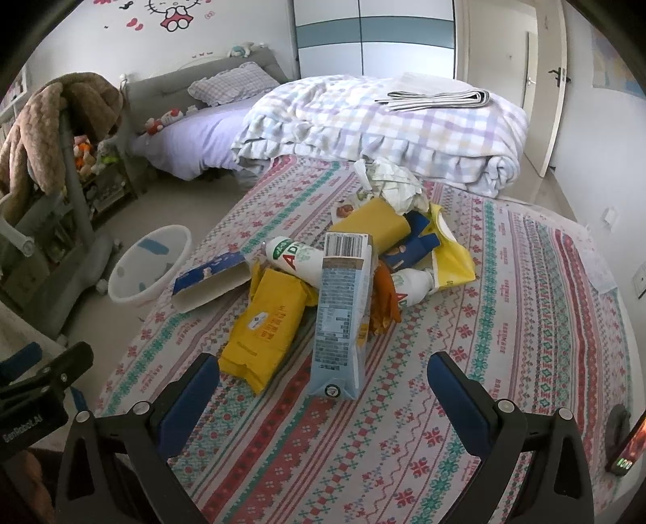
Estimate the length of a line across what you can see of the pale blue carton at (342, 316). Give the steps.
Physical size ~ 11.6 cm
Endpoints: (333, 398), (353, 232)
Apparent size = sqrt((353 - 333)**2 + (398 - 232)**2) = 167 px
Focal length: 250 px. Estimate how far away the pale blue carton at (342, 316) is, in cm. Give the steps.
Distance = focal length * physical size / apparent size = 250 * 11.6 / 167 = 17.4 cm
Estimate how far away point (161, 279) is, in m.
0.299
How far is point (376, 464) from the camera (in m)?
0.152
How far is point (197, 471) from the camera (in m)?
0.145
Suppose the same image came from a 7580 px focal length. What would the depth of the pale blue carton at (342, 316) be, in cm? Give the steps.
Distance = focal length * physical size / apparent size = 7580 * 11.6 / 167 = 526.5 cm
